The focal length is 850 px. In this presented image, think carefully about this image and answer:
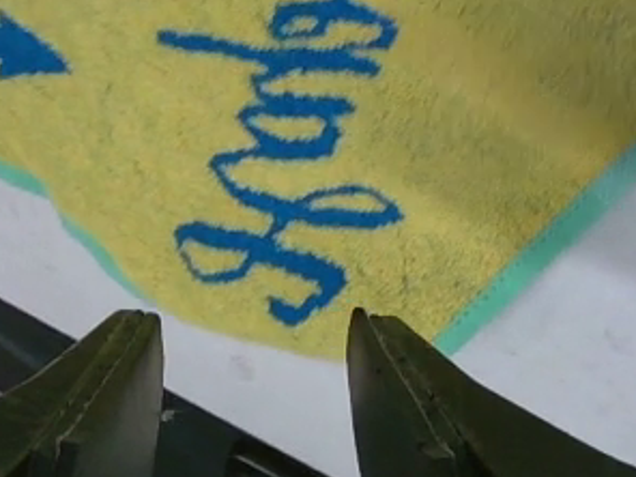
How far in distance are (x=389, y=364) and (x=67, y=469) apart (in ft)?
0.152

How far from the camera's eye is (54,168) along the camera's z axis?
265mm

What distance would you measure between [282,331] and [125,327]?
0.505ft

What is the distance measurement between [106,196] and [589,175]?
151 mm

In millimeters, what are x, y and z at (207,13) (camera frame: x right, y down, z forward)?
(-24, -49, 183)

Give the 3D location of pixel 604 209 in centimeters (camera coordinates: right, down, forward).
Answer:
(5.8, -0.6, 17.7)

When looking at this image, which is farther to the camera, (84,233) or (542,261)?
(84,233)

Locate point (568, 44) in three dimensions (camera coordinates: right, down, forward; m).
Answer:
(0.044, -0.034, 0.151)

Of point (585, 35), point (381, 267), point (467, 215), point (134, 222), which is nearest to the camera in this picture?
point (585, 35)

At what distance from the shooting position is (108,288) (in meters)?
0.315

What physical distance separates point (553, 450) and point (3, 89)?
20.7 centimetres

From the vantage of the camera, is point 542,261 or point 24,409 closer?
point 24,409

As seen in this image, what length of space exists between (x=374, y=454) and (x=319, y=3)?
90 millimetres

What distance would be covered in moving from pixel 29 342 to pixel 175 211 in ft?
0.638

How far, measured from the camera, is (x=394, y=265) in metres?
0.224

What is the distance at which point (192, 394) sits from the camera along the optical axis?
0.357 meters

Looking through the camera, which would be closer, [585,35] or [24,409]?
[24,409]

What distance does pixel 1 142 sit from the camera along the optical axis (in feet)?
0.879

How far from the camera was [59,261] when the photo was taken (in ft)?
1.043

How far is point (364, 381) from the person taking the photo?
134 mm

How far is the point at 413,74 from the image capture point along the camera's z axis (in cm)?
17.2

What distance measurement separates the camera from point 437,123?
0.588 ft

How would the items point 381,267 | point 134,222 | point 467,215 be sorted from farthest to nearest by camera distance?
point 134,222 > point 381,267 > point 467,215
